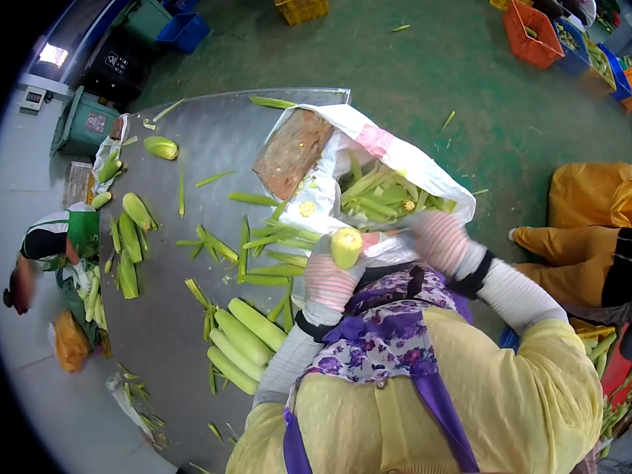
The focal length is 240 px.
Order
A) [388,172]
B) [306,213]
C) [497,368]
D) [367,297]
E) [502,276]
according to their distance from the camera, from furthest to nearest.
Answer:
1. [388,172]
2. [306,213]
3. [367,297]
4. [502,276]
5. [497,368]

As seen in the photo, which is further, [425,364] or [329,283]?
[329,283]

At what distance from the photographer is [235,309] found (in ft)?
2.051

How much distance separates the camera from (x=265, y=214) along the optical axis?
0.655m

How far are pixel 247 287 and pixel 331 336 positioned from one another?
39.5cm

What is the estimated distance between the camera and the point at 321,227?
0.588 m

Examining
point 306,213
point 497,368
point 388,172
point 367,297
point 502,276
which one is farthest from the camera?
point 388,172

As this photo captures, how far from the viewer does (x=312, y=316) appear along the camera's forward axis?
0.387m

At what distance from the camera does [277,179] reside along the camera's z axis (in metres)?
0.571

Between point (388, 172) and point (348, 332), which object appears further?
point (388, 172)

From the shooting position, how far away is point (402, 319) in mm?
297

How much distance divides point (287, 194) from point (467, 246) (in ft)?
1.362

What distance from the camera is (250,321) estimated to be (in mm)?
608

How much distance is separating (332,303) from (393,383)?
192 mm

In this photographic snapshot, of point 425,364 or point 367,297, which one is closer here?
point 425,364

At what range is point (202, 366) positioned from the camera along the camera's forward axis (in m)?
0.715

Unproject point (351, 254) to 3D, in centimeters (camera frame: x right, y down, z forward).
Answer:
(5.7, 2.8, 38.8)

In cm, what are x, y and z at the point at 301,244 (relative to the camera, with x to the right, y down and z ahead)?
(-3.7, 1.9, 60.3)

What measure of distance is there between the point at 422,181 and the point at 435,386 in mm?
500

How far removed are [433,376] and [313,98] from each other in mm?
668

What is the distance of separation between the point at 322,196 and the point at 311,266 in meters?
0.234

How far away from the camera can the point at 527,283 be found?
277 millimetres

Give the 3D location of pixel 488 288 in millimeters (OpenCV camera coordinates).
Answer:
(275, 85, 310)
